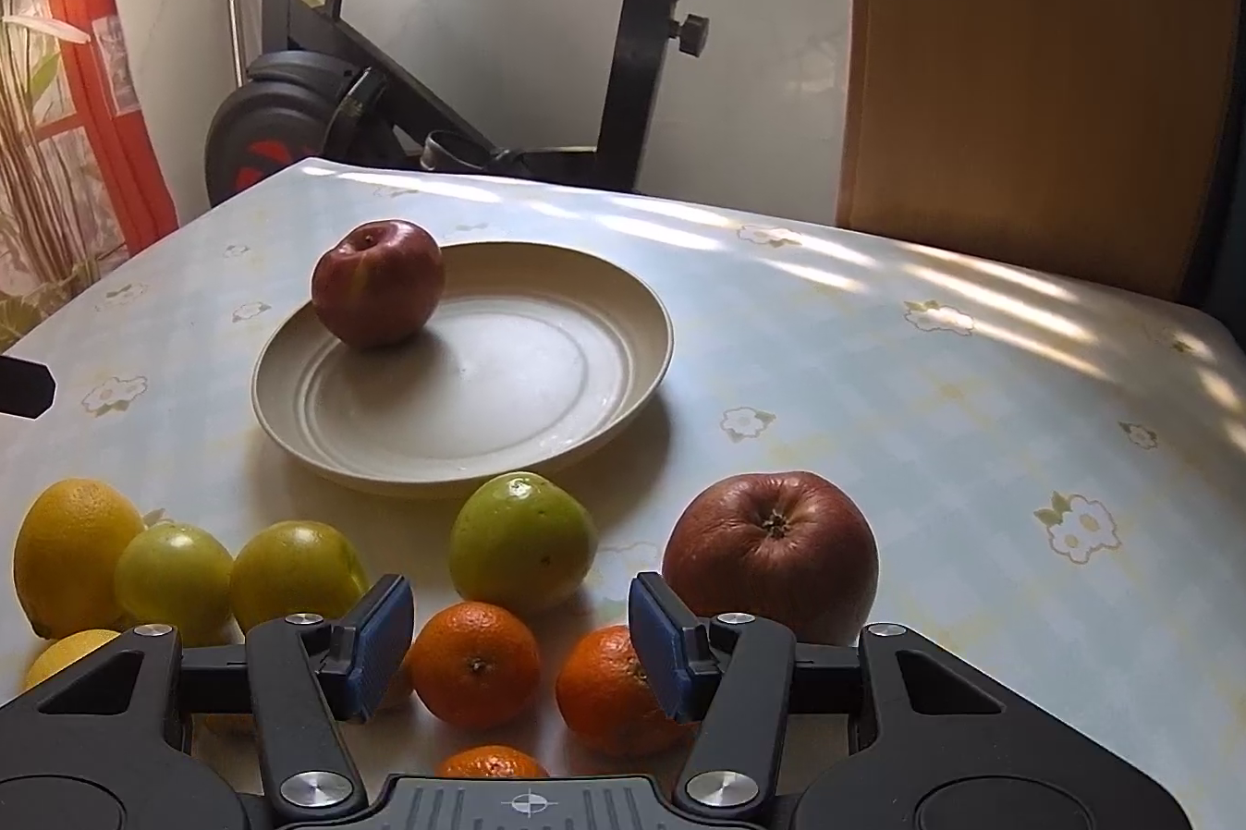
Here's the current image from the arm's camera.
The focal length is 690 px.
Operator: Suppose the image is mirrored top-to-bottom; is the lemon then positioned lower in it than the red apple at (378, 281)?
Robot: no
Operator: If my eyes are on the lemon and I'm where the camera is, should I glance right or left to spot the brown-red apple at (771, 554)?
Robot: right
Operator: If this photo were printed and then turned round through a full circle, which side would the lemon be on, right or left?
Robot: left
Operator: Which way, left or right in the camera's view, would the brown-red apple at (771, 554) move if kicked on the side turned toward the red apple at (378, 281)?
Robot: right
